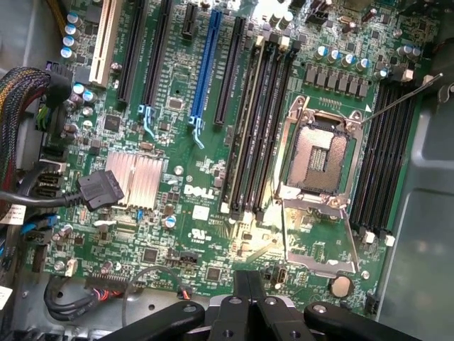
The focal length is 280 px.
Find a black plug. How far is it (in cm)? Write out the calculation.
Pixel: (100, 191)
Edge pixels: (81, 198), (117, 182)
Span in pixels = sqrt((117 - 81)^2 + (198 - 182)^2) = 39 px
True span: about 2.4 cm
Depth = focal length * true span / span in pixels = 280 * 2.4 / 39 = 17.2 cm
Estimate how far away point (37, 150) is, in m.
0.222
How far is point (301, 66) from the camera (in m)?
0.249
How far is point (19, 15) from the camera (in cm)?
18.0
